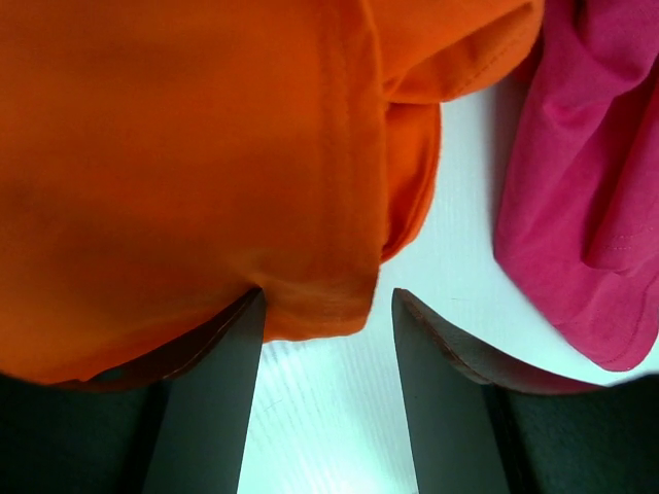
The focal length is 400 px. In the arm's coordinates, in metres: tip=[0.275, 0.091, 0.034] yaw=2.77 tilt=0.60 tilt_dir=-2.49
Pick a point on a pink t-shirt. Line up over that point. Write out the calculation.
Pink t-shirt: at (578, 239)
Where the gripper would land: (327, 299)
Error right in the picture ≈ 0.142 m
Error up in the picture ≈ 0.002 m
Picture right, in the arm's axes = (cos(yaw), sin(yaw)) = (cos(2.77), sin(2.77)) = (-0.932, 0.363)
Picture up, in the arm's axes = (-sin(yaw), cos(yaw)) = (-0.363, -0.932)
Move = error right · picture right + error up · picture up = 0.142 · (-0.932, 0.363) + 0.002 · (-0.363, -0.932) = (-0.133, 0.050) m
New position = tip + move = (0.275, 0.091) + (-0.133, 0.050) = (0.142, 0.141) m
Distance to move = √((-0.133)² + 0.050²) = 0.142 m
Lined up before the move (within 0.02 m)? 0.142 ≥ 0.02, so no
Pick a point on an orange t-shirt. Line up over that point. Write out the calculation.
Orange t-shirt: at (202, 151)
Where the gripper would land: (327, 299)
Error right in the picture ≈ -0.038 m
Error up in the picture ≈ 0.056 m
Picture right, in the arm's axes = (cos(yaw), sin(yaw)) = (cos(2.77), sin(2.77)) = (-0.932, 0.363)
Picture up, in the arm's axes = (-sin(yaw), cos(yaw)) = (-0.363, -0.932)
Move = error right · picture right + error up · picture up = -0.038 · (-0.932, 0.363) + 0.056 · (-0.363, -0.932) = (0.015, -0.066) m
New position = tip + move = (0.275, 0.091) + (0.015, -0.066) = (0.290, 0.025) m
Distance to move = √(0.015² + (-0.066)²) = 0.068 m
Lined up before the move (within 0.02 m)? 0.068 ≥ 0.02, so no
